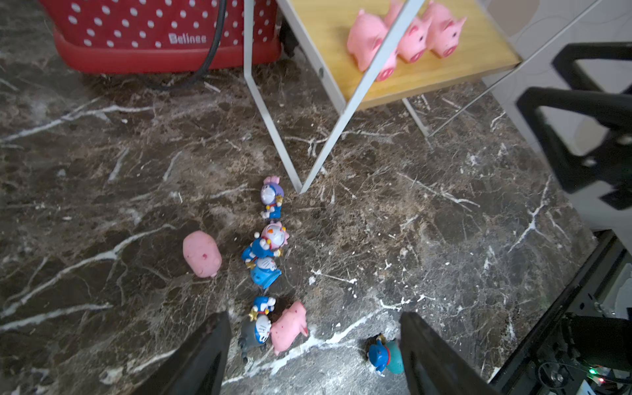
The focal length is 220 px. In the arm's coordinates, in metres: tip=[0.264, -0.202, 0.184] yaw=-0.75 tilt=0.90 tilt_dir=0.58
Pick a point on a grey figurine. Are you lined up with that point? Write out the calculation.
Grey figurine: at (256, 333)
Going straight down, the gripper lands at: (270, 307)
Offset right in the image ≈ -0.014 m
Offset up in the image ≈ -0.022 m
Image right, in the arm's axes = (cos(yaw), sin(yaw)) = (cos(-0.75), sin(-0.75)) = (0.732, -0.682)
Image up, in the arm's axes = (-sin(yaw), cos(yaw)) = (0.682, 0.732)
Move = offset right × image right + offset up × image up = -0.014 × (0.732, -0.682) + (-0.022) × (0.682, 0.732) = (-0.025, -0.007) m
New position = tip + move = (0.264, -0.202) + (-0.025, -0.007) = (0.239, -0.209) m
Distance to move = √((-0.025)² + (-0.007)²) = 0.026 m
Lined up (within 0.02 m)? 0.026 ≥ 0.02, so no
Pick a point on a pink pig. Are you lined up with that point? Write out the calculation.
Pink pig: at (289, 328)
Going straight down, the gripper lands at: (270, 307)
Offset right in the image ≈ 0.018 m
Offset up in the image ≈ -0.018 m
Image right, in the arm's axes = (cos(yaw), sin(yaw)) = (cos(-0.75), sin(-0.75)) = (0.732, -0.682)
Image up, in the arm's axes = (-sin(yaw), cos(yaw)) = (0.682, 0.732)
Move = offset right × image right + offset up × image up = 0.018 × (0.732, -0.682) + (-0.018) × (0.682, 0.732) = (0.001, -0.025) m
New position = tip + move = (0.264, -0.202) + (0.001, -0.025) = (0.265, -0.227) m
Distance to move = √(0.001² + (-0.025)²) = 0.025 m
Lined up (within 0.02 m)? 0.025 ≥ 0.02, so no
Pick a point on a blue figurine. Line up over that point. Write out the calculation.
Blue figurine: at (384, 354)
Going straight down, the gripper lands at: (270, 307)
Offset right in the image ≈ 0.129 m
Offset up in the image ≈ -0.048 m
Image right, in the arm's axes = (cos(yaw), sin(yaw)) = (cos(-0.75), sin(-0.75)) = (0.732, -0.682)
Image up, in the arm's axes = (-sin(yaw), cos(yaw)) = (0.682, 0.732)
Move = offset right × image right + offset up × image up = 0.129 × (0.732, -0.682) + (-0.048) × (0.682, 0.732) = (0.062, -0.123) m
New position = tip + move = (0.264, -0.202) + (0.062, -0.123) = (0.326, -0.325) m
Distance to move = √(0.062² + (-0.123)²) = 0.138 m
Already lined up (within 0.02 m)? 0.138 ≥ 0.02, so no
